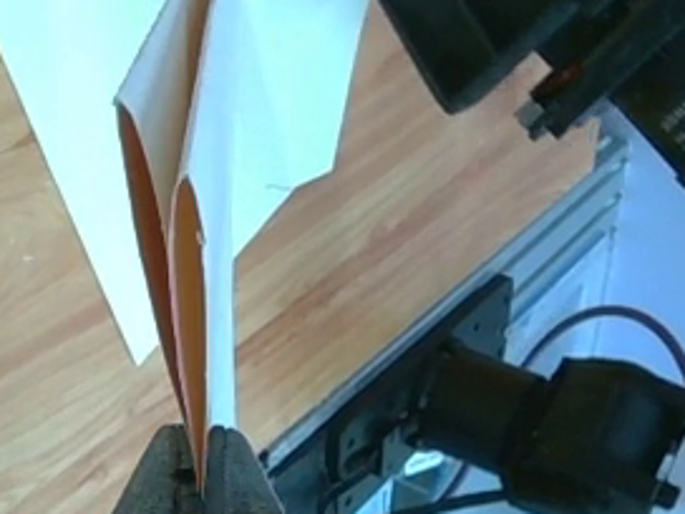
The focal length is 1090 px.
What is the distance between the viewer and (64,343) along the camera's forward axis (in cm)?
37.5

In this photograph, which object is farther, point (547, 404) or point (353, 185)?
point (547, 404)

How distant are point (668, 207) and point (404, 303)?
34.5 centimetres

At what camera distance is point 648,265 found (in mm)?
897

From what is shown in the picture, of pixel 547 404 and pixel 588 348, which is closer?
pixel 547 404

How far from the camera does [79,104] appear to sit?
34.9 cm

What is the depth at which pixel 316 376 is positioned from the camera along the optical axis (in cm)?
54.5

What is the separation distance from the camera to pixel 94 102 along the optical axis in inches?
13.90

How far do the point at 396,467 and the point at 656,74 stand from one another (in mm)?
342

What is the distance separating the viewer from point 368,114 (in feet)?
1.682

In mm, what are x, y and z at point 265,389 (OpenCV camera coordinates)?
(-37, 62, 505)

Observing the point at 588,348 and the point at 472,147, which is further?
the point at 588,348

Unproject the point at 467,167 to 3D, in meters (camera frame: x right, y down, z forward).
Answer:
(0.067, -0.049, 0.625)

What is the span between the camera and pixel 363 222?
1.775 ft

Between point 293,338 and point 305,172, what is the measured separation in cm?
8.3

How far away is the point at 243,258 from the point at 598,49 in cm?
17.7

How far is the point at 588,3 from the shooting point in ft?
1.070
